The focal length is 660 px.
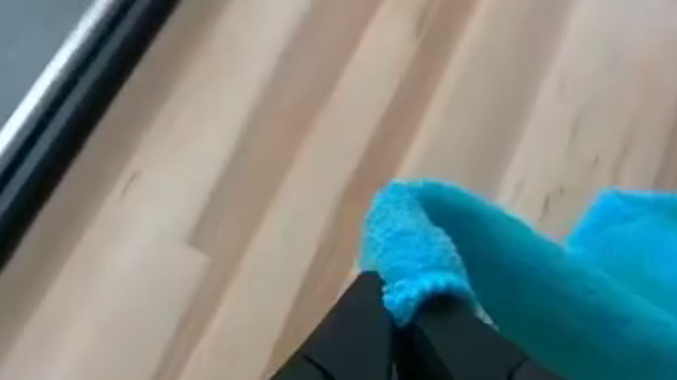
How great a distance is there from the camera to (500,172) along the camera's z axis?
0.283 meters

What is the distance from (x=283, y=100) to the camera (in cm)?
30.9

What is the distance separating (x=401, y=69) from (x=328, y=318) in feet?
0.781

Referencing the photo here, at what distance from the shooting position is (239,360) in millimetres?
262

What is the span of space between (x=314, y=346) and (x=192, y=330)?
0.205 m

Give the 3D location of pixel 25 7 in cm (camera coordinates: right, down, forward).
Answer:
(-70.4, -41.1, 146.7)

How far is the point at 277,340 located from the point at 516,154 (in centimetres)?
12.9

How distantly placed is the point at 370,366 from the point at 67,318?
9.39 inches

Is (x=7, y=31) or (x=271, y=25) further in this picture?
(x=7, y=31)

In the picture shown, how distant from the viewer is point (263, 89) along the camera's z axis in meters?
0.312

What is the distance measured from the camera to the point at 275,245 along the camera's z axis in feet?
0.918

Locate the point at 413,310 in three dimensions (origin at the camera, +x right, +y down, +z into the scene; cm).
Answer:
(1.0, 1.6, 8.9)

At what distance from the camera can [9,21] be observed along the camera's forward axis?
4.775 feet

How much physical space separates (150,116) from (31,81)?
121.9 centimetres

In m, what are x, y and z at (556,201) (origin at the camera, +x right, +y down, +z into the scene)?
(0.092, 0.005, 0.276)

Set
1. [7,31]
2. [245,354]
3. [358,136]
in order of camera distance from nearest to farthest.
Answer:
[245,354], [358,136], [7,31]

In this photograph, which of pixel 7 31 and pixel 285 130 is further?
pixel 7 31

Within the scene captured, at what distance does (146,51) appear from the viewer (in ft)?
1.069

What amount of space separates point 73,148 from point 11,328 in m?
0.083

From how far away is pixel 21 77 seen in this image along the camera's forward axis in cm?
139.0

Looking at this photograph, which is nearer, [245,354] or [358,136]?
[245,354]

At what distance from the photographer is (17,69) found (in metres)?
1.398

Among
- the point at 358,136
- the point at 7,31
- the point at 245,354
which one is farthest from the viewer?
the point at 7,31
